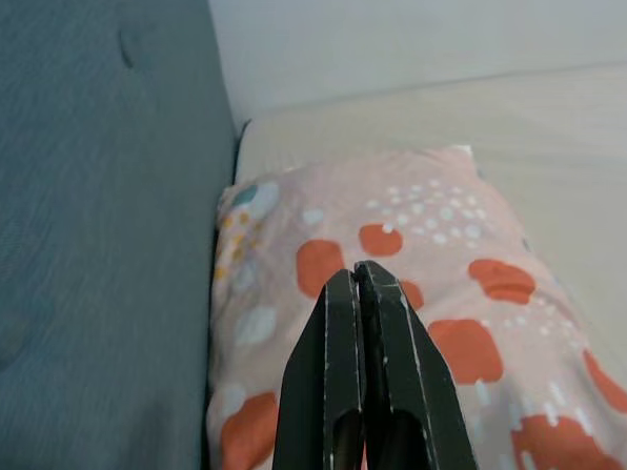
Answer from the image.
Which is nearer to us in this shot, the surface at <162, 230> or the surface at <99, 22>? -> the surface at <99, 22>
Could you estimate how far the surface at <24, 317> is from the camera? No need to be exact. -> about 15 centimetres
Depth estimate for the surface at <403, 343>, please. No need to be exact. -> about 7 centimetres
Which sits in front relative to the camera, the surface at <250, 367> or the surface at <82, 467>? -> the surface at <82, 467>
If I'm looking through this camera, how far away is the surface at <342, 411>? No need to be exact. -> about 6 centimetres
Give me the direct distance from the surface at <82, 467> to the surface at <99, 22>. No need to be exact. -> about 22 centimetres
Find the distance between the surface at <342, 411> and the surface at <162, 230>. No need to be exact. -> about 27 centimetres
